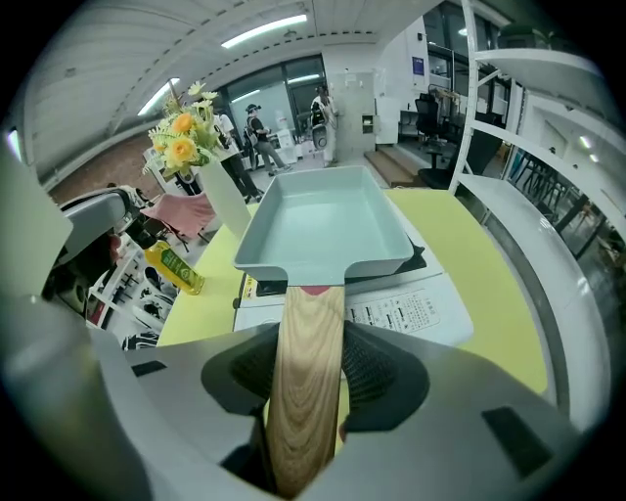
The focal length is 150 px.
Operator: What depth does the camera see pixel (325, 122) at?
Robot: 2.18 m.
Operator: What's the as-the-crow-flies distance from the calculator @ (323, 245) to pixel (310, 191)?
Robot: I don't see the calculator anywhere in the frame.
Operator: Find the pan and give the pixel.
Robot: (318, 230)
